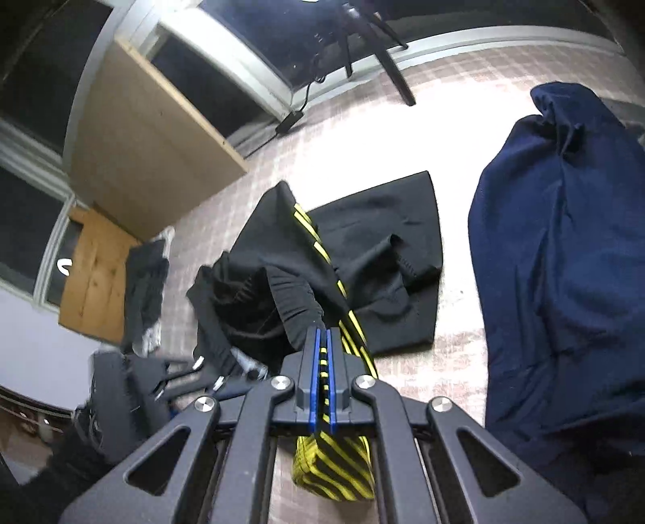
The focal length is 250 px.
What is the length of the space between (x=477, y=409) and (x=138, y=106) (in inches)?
23.84

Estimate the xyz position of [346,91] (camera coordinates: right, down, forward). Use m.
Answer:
(0.043, -0.312, 0.353)

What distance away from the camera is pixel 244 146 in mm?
483

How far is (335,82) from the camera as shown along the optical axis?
366 millimetres

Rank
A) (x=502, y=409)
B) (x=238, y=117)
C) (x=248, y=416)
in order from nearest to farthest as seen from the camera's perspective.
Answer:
(x=248, y=416), (x=502, y=409), (x=238, y=117)

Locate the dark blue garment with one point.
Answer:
[564, 262]

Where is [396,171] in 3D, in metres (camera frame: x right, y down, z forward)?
(0.079, -0.103, 0.240)

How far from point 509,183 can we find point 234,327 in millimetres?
304

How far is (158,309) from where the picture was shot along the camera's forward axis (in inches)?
18.19

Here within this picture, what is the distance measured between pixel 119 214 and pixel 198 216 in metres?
0.350

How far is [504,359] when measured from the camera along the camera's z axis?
5.18 inches

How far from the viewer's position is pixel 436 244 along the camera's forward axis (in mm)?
184

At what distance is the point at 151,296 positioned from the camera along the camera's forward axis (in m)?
0.465

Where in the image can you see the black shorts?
[306, 282]

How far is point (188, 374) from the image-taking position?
0.199 m

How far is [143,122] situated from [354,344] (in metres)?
0.499

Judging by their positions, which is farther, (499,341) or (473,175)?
(473,175)

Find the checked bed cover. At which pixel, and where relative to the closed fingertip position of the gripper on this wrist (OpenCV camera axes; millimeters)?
[455,121], offset (152, -206, 88)

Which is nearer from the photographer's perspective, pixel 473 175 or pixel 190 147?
pixel 473 175

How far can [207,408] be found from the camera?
63 millimetres
